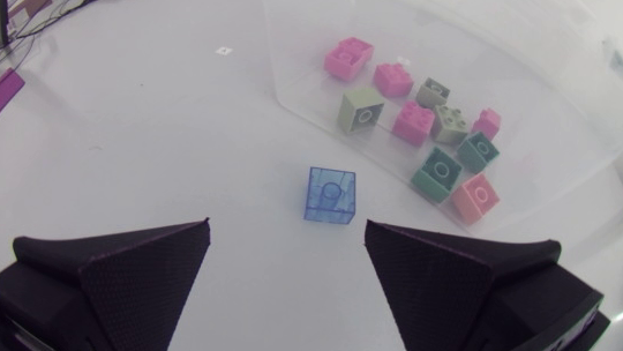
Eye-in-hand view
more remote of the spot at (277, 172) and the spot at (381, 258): The spot at (277, 172)
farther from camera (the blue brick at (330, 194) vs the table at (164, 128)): The table
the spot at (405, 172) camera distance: 200 mm
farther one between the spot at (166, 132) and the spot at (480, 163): The spot at (166, 132)
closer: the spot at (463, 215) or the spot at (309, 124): The spot at (463, 215)
